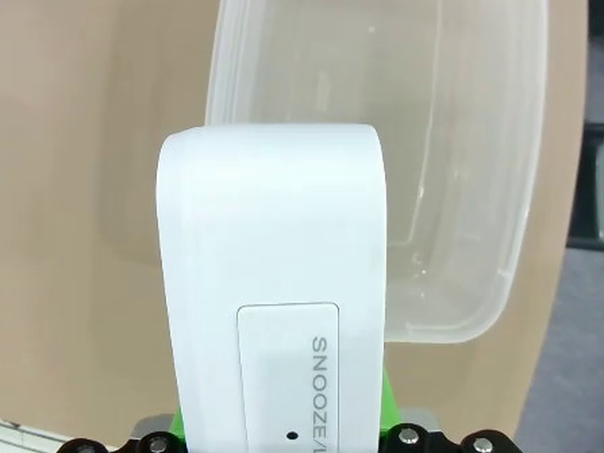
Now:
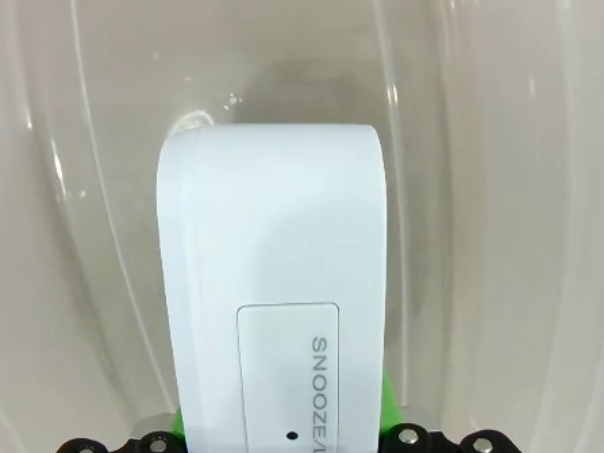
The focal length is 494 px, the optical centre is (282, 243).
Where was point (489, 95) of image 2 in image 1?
[482, 59]
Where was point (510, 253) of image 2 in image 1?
[483, 130]
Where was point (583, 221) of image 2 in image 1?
[514, 86]
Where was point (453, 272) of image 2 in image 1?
[453, 143]
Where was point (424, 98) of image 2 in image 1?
[453, 57]
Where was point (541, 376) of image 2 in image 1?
[496, 172]
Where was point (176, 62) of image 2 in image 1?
[350, 10]
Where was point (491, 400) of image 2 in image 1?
[467, 220]
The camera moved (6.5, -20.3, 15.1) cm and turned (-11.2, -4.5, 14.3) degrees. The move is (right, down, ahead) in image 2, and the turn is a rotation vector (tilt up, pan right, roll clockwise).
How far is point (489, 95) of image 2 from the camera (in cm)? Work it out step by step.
In image 1: (482, 59)
Lens distortion: too large to triangulate
Depth by eye ≈ 16.1 cm
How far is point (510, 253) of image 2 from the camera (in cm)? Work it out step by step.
In image 1: (483, 130)
Lens distortion: too large to triangulate
Depth by eye ≈ 17.7 cm
